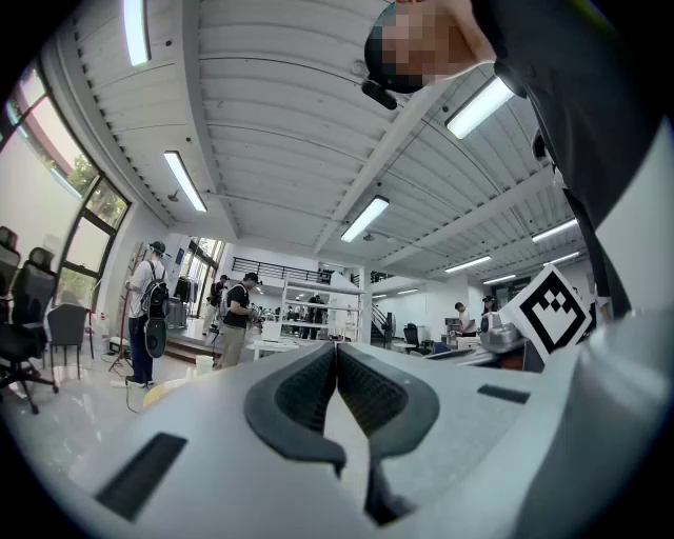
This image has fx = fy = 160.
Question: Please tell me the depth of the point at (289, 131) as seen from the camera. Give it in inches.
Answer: 53.6 inches.

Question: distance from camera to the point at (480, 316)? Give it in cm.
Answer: 435.0 centimetres.

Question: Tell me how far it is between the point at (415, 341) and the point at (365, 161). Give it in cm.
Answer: 442.9 centimetres.

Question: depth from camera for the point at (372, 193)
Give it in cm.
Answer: 221.5 centimetres.

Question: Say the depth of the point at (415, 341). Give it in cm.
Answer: 391.6 centimetres.

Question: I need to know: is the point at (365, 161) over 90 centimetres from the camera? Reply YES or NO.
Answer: YES.

